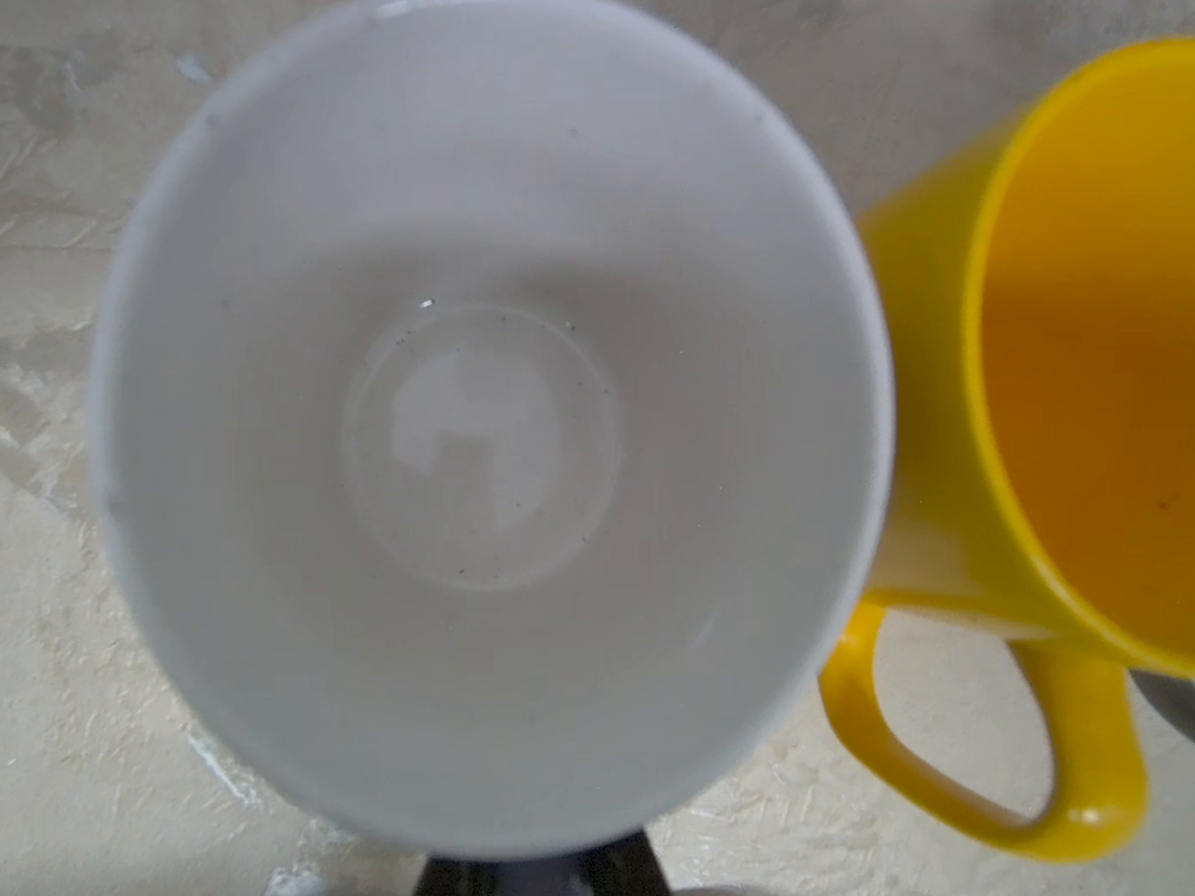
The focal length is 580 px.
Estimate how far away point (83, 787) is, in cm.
14.2
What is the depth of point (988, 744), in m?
0.180
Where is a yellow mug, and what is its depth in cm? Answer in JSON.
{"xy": [1122, 268], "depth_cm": 11.1}
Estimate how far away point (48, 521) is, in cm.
14.3
